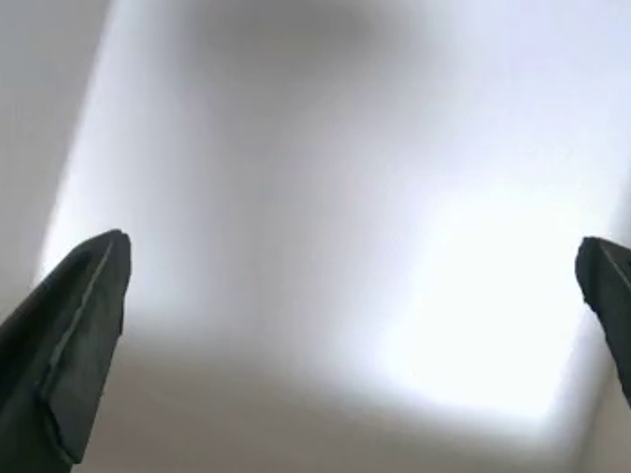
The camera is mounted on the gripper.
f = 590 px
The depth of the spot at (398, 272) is thirty-two centimetres.
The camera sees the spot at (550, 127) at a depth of thirty-one centimetres.
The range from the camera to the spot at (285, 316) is thirty-two centimetres.
